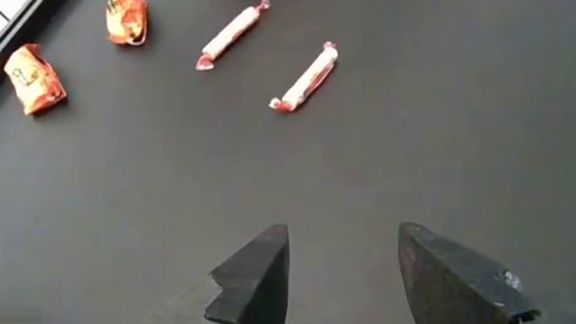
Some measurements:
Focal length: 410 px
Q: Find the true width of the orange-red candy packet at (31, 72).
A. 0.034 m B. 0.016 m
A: A
